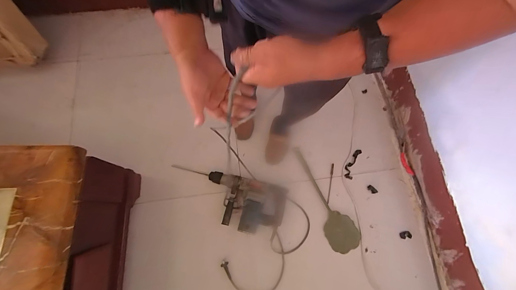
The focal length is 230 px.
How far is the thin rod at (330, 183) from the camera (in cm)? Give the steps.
Edges: (333, 163), (327, 203)
Physical span ≈ 19.5 cm
Span in the image = √((333 - 327)² + (203 - 163)²) = 40 px
Depth = focal length × physical span / span in the image = 230 × 19.5 / 40 = 112.1 cm
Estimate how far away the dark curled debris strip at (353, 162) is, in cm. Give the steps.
Edges: (357, 149), (346, 178)
Physical span ≈ 15.3 cm
Span in the image = √((357 - 346)² + (178 - 149)²) = 31 px
Depth = focal length × physical span / span in the image = 230 × 15.3 / 31 = 113.5 cm
